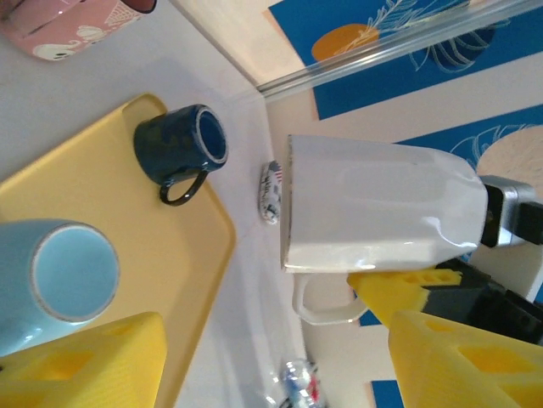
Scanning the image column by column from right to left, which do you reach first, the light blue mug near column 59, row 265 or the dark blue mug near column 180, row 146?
The dark blue mug.
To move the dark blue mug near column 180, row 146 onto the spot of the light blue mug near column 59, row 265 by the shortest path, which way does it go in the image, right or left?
Left.
